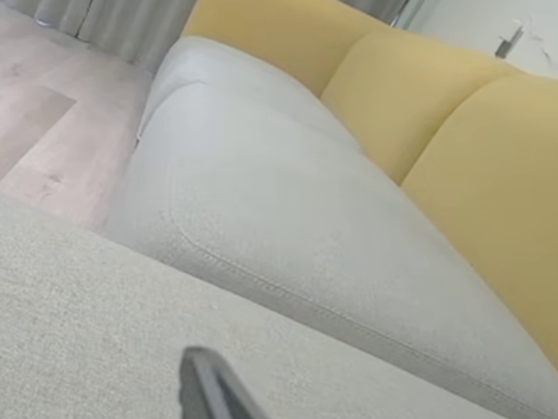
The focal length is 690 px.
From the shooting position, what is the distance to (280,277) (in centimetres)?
75.4

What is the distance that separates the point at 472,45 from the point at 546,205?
5.141ft

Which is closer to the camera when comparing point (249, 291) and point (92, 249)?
point (92, 249)

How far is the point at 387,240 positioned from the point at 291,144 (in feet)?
1.196

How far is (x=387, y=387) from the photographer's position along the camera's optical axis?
0.524 meters

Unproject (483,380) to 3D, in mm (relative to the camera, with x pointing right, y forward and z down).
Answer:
(206, 813, 182)

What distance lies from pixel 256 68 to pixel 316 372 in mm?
1936

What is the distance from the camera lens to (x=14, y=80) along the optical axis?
217.4cm

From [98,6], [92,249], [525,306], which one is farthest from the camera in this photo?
[98,6]

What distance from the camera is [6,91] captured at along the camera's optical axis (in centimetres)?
201.1

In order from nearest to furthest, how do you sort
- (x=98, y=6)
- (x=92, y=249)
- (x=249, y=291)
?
1. (x=92, y=249)
2. (x=249, y=291)
3. (x=98, y=6)

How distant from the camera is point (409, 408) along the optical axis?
50.4 cm

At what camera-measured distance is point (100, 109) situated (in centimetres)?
237.2

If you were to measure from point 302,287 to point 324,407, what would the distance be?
321mm

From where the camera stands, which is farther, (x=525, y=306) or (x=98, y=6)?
(x=98, y=6)

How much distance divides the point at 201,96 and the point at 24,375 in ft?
3.891

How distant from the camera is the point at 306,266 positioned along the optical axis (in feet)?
2.576

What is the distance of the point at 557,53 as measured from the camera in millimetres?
2162

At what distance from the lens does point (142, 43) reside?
3509 millimetres

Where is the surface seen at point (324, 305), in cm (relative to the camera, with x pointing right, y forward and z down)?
(4.5, 75.8, 10.0)

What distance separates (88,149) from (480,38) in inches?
56.29

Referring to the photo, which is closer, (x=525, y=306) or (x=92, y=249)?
(x=92, y=249)

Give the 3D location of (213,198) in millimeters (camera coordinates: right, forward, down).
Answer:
(-75, 833, -13)
